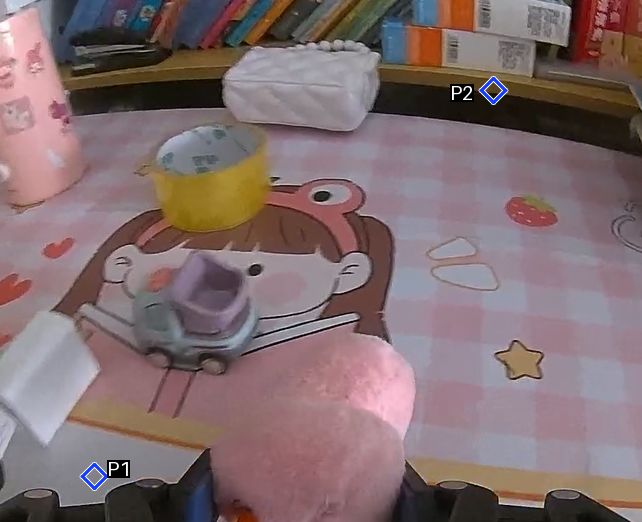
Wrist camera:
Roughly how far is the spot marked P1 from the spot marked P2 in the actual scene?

Straight line: 0.443 metres.

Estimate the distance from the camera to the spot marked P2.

0.446 metres or so.

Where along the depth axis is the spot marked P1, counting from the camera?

Around 0.196 metres.

